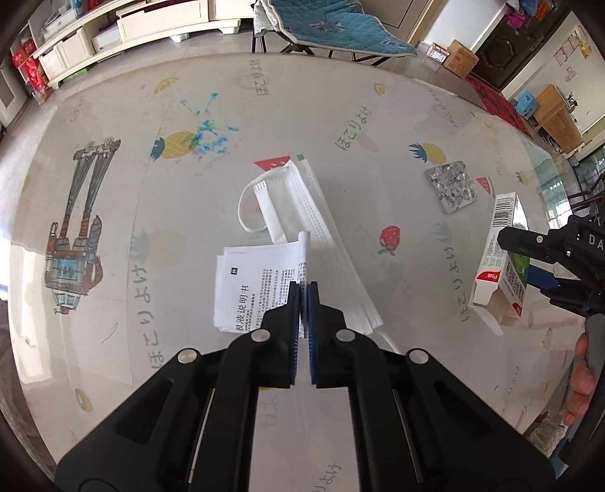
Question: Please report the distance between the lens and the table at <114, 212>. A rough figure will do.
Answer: 148 mm

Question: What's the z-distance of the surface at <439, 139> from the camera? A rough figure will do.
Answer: 241 mm

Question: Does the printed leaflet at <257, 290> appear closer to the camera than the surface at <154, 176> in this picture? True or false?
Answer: true

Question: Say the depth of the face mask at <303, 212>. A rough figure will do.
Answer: 160 mm

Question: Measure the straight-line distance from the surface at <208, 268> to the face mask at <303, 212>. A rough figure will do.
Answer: 77 mm

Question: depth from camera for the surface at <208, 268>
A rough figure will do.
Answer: 154 mm

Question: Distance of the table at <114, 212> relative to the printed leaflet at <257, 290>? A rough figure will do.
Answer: 143 mm

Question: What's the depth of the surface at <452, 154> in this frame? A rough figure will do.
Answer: 238 mm

